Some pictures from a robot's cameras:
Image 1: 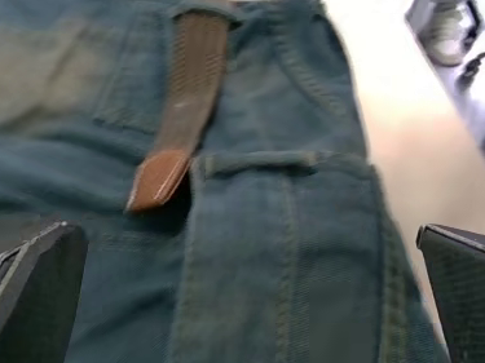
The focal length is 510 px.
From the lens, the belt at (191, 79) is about 33.3 centimeters away.
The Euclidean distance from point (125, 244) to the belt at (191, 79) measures 13.4 centimeters.
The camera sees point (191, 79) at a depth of 33.3 centimeters.
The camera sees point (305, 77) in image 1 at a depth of 33.5 centimeters.
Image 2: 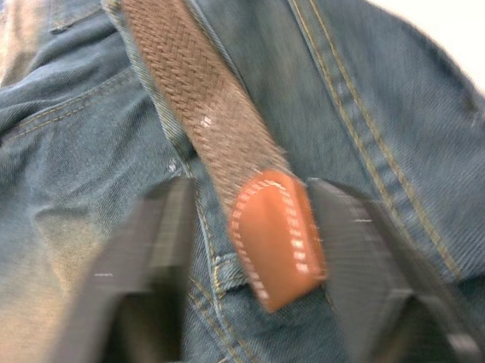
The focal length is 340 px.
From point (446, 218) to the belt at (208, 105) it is 9.9 centimeters.
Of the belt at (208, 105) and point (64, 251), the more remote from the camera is point (64, 251).
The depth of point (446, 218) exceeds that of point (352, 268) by 3.7 centimeters.
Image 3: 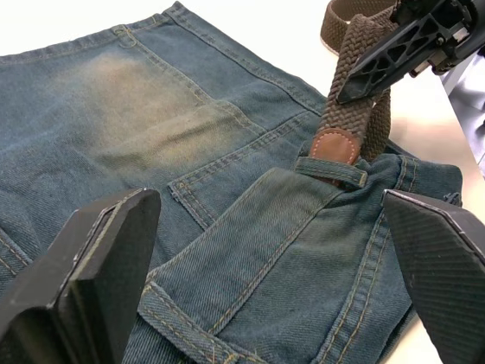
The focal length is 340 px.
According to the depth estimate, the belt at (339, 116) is 24.9 centimeters from the camera.
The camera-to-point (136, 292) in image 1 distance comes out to 22.6 centimeters.
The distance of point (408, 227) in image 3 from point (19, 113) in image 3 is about 31.2 centimeters.
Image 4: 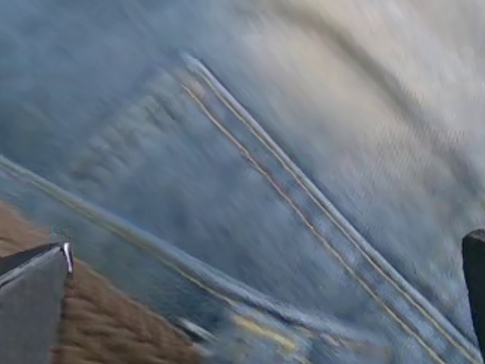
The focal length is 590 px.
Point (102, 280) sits 12.0 centimeters from the camera.
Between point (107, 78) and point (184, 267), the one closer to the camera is point (184, 267).
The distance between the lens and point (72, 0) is 17.3 centimeters.
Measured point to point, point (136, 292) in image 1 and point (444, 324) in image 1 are 15.6 centimeters apart.
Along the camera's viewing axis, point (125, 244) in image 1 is 24.3 centimeters out.
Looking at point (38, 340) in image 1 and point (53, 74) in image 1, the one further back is point (53, 74) in image 1.
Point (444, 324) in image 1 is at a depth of 9.8 centimeters.
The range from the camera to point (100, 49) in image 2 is 20.4 centimeters.
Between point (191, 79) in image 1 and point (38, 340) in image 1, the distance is 27.6 centimeters.
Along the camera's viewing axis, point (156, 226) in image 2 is 6.8 centimeters out.
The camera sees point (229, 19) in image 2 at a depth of 16.6 centimeters.
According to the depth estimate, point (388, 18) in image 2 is 14.5 centimeters from the camera.
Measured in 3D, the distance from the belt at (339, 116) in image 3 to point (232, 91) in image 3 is 11.9 centimeters.
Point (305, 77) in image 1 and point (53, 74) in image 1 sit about 17.2 centimeters from each other.
